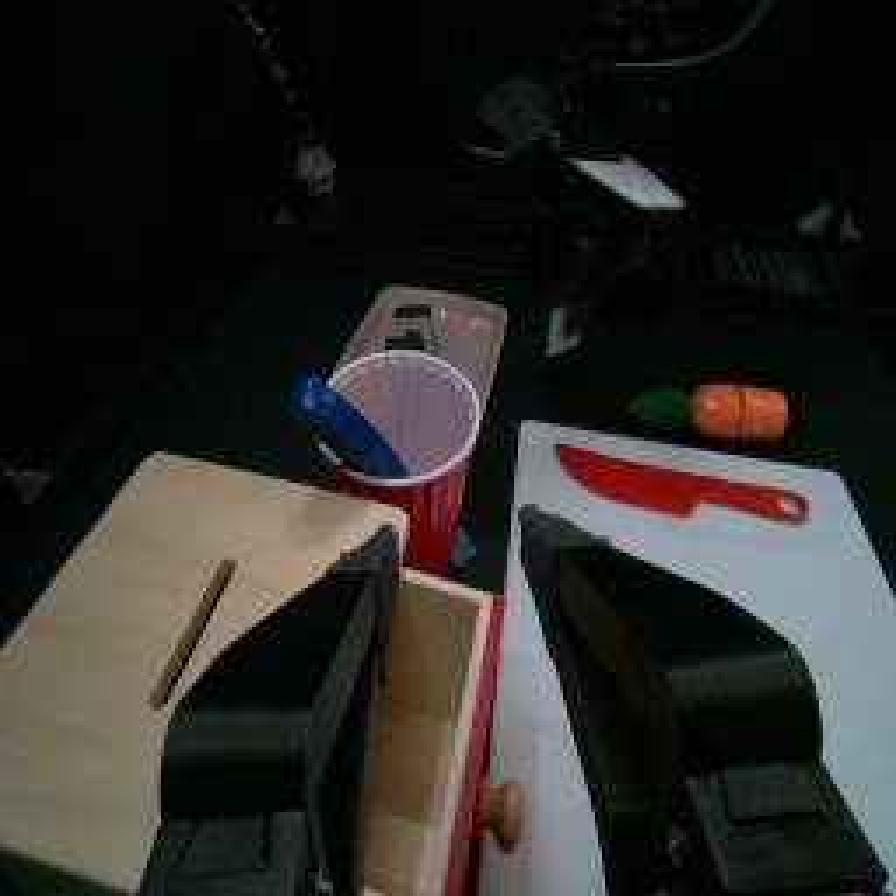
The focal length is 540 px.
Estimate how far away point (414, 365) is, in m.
0.34
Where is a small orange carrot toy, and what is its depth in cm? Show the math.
Location: (736, 411)
Opposite edges: (635, 413), (785, 413)
Size in the image = 785 - 635 = 150 px
Physical size ≈ 12.1 cm
Depth = focal length × physical size / size in the image = 540 × 12.1 / 150 = 43.6 cm
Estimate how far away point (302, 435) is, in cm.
45.7
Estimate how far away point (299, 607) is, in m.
0.10
